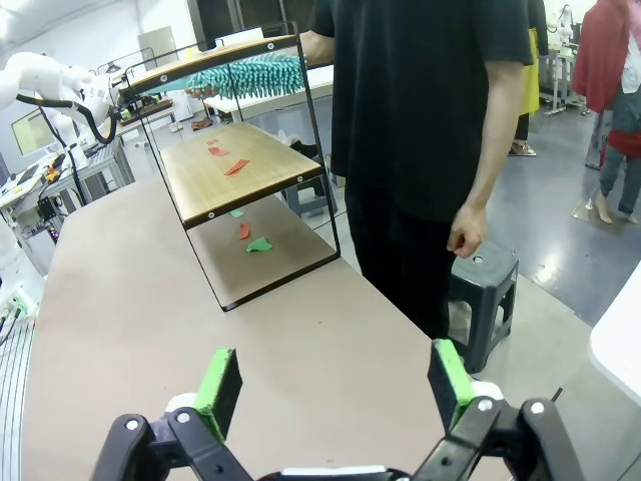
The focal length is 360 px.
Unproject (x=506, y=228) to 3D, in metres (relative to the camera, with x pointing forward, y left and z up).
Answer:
(1.855, -1.051, 0.120)

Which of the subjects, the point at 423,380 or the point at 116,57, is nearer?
the point at 423,380

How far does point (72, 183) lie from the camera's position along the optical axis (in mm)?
1933

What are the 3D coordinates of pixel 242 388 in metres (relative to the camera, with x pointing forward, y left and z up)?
(0.410, 0.094, -0.167)

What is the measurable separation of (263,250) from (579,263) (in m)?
1.653

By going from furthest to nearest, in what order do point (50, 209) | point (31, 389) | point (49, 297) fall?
point (50, 209) → point (49, 297) → point (31, 389)

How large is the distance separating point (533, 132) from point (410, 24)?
315.7cm

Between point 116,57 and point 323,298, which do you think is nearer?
point 323,298

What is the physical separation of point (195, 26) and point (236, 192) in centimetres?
693.9

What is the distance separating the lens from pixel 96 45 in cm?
436.4

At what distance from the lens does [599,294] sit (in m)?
1.312

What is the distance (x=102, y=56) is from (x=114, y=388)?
6208mm

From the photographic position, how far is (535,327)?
128.0 centimetres

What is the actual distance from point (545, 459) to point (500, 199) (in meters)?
2.339

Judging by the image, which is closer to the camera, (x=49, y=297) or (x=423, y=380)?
(x=423, y=380)

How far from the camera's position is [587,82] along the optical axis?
4.665 feet

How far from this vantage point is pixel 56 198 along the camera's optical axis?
2061 millimetres

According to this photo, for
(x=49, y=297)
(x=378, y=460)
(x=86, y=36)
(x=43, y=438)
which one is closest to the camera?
(x=378, y=460)

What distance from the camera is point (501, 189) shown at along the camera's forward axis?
7.223ft

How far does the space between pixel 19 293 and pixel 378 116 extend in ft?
3.491

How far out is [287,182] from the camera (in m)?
0.478

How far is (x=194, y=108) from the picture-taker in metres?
5.513

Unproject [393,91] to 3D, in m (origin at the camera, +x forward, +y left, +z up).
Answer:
(0.589, -0.129, 0.281)
